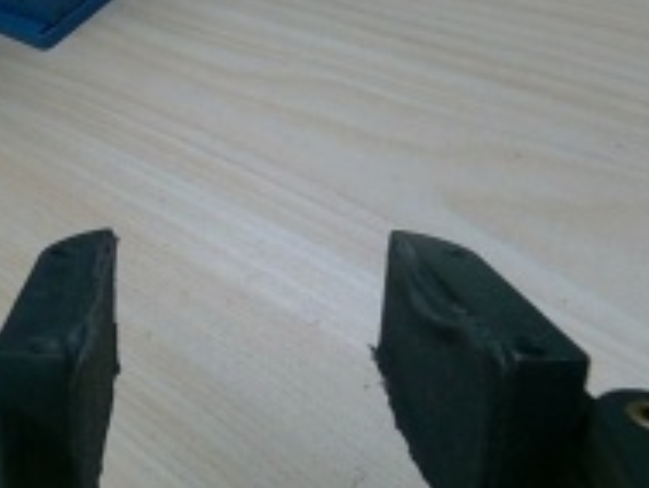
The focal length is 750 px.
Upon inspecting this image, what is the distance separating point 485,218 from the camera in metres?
0.20

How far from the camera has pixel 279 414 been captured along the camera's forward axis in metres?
0.17

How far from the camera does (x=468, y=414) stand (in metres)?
0.08

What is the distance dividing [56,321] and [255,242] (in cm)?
13.2

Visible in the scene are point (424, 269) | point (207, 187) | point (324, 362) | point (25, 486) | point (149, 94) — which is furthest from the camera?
point (149, 94)

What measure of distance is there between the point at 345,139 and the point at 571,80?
68 mm

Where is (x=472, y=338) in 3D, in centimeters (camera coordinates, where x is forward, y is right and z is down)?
(7.8, 1.4, 0.9)

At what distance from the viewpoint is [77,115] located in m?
0.24

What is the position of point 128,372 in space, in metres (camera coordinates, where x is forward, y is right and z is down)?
(0.180, -0.048, 0.032)

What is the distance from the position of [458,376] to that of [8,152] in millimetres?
200

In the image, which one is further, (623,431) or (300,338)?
(300,338)

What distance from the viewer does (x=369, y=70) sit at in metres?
0.25

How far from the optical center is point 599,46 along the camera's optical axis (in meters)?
0.24

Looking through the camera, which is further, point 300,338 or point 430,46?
point 430,46

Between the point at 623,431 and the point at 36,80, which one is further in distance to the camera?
the point at 36,80

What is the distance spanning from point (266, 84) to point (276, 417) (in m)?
0.12

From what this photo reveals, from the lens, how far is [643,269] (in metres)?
0.19

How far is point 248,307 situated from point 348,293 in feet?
0.08

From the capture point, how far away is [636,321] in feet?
0.60

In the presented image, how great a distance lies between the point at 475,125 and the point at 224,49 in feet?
0.30

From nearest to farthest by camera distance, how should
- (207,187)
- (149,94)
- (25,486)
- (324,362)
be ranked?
(25,486), (324,362), (207,187), (149,94)

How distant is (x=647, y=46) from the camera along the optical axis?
243 mm

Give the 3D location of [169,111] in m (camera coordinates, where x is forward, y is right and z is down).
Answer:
(0.242, -0.051, -0.044)
